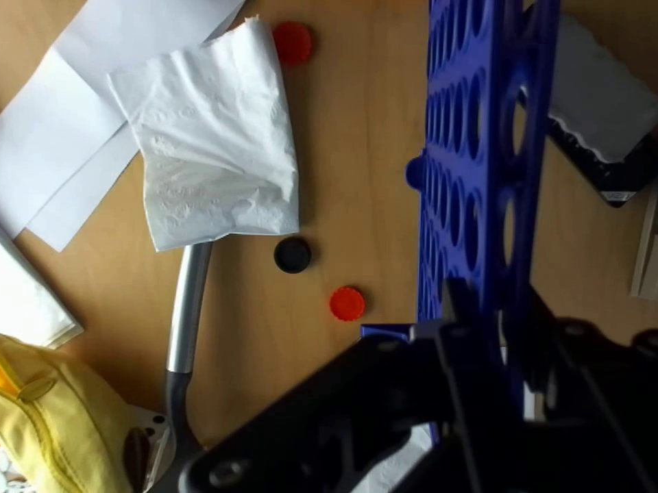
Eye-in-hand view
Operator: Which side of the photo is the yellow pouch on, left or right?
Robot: left
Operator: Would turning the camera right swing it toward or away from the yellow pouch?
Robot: away from
